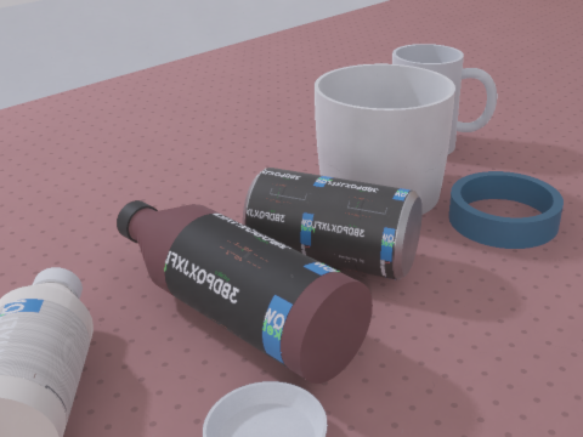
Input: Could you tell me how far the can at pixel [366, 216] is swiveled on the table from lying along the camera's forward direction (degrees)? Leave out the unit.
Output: 65
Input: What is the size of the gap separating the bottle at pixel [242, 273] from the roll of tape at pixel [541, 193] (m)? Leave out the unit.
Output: 0.157
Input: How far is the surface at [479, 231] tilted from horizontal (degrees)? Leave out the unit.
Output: 90
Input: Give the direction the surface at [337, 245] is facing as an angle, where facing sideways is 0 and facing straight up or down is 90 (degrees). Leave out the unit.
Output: 2
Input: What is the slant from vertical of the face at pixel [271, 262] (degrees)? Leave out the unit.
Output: 80
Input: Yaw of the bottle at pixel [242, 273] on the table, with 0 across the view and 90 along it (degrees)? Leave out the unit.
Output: 44
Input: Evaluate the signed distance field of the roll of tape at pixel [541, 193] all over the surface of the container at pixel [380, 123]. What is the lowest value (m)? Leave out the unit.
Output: 0.012
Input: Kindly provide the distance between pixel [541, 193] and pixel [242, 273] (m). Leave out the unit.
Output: 0.297
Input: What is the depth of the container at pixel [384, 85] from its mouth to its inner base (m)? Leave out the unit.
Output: 0.097
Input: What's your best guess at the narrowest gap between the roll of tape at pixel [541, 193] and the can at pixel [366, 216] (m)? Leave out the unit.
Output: 0.047
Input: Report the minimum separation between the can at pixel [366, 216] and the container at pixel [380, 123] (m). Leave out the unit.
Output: 0.029
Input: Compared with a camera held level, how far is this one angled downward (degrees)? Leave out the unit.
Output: 30
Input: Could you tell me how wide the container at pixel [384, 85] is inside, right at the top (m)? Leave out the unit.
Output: 0.112
